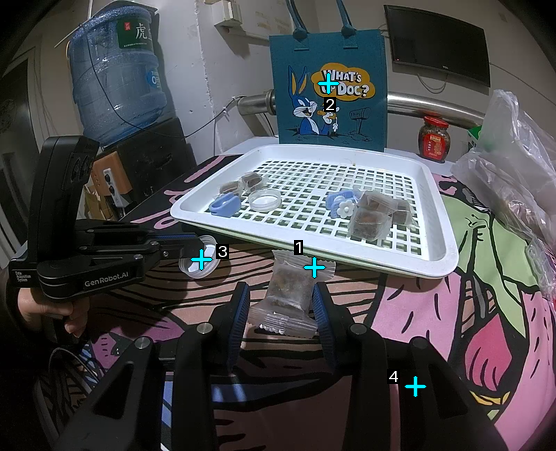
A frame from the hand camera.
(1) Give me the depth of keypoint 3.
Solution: around 0.175 m
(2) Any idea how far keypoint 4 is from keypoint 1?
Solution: around 0.096 m
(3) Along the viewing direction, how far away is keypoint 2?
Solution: around 0.376 m
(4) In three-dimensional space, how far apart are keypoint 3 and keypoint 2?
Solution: around 0.439 m
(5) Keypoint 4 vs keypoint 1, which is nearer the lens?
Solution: keypoint 4
